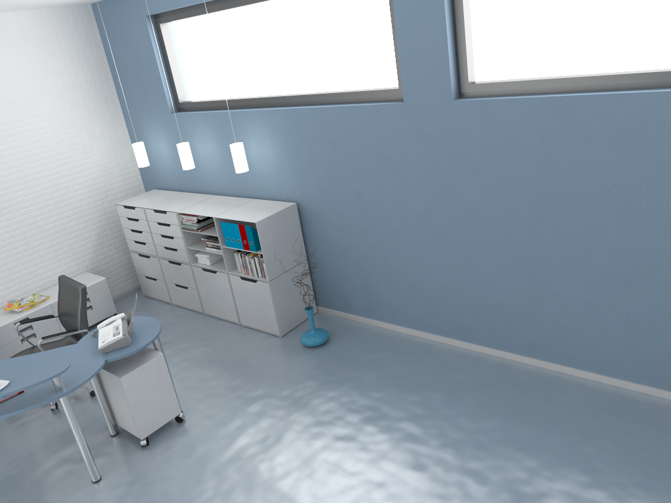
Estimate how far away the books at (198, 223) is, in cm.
575.0
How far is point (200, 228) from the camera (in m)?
5.77
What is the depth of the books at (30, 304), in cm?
586.9
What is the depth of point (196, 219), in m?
5.72
